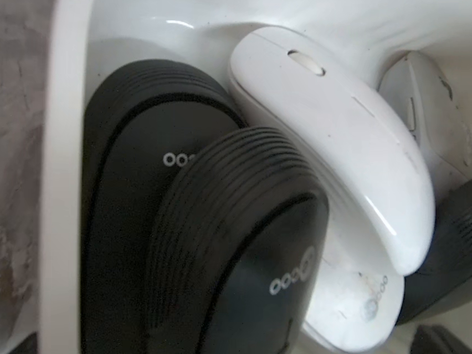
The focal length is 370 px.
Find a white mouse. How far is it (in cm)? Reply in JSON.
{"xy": [296, 91], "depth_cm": 13.0}
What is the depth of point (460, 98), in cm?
21.8
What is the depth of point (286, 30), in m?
0.15
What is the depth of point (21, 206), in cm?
11.6
